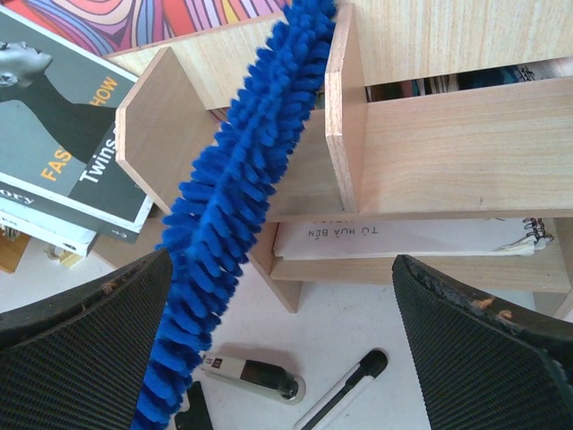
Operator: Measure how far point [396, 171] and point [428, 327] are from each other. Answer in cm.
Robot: 21.6cm.
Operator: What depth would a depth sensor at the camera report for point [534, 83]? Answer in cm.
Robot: 31.8cm.
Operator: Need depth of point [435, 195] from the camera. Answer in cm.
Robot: 28.4cm.
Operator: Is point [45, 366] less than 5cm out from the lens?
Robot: No.
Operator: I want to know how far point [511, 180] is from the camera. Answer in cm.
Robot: 27.0cm.
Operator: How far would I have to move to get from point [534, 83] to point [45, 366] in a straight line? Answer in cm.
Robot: 40.0cm.
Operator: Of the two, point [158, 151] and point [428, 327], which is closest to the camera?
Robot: Point [428, 327].
